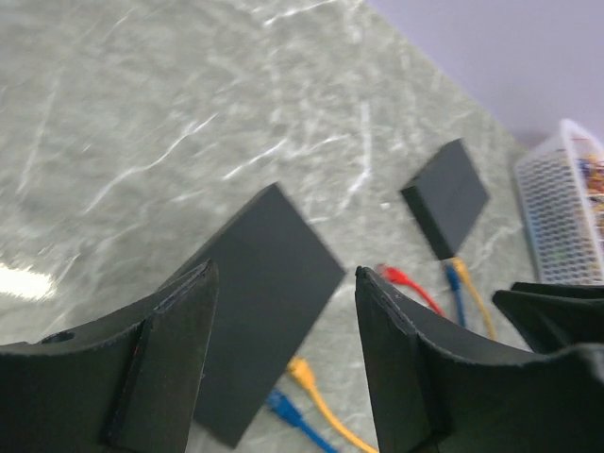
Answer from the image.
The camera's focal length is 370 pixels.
Point (404, 392) lies at roughly 8.3 cm from the camera.
Looking at point (28, 75) and point (585, 54), what sits nearer the lens is point (28, 75).
The z-distance from the camera to point (109, 147) is 24.3 cm.
Behind point (111, 329), at a greater camera distance, sits point (225, 15), by 25.3 cm.
The range from the camera to point (102, 268) is 22.4 cm.
